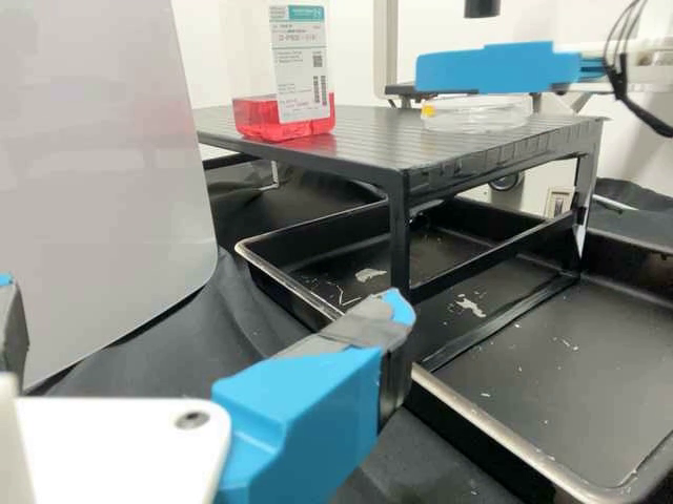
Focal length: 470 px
**Need the camera-distance difference: the surface at column 165, row 88 minus the surface at column 464, row 478. Measure in millimetres. A rough figure will do.**
approximately 142mm

**Need the camera-distance difference: the surface at column 449, row 253 minus the surface at column 402, row 190. Measure in millimetres. A rough figure will do.**
approximately 260mm

**Need the camera-distance difference: the surface at column 342, row 28 minus the surface at column 537, row 337. Measure in millimetres. A rough figure will do.**
approximately 731mm

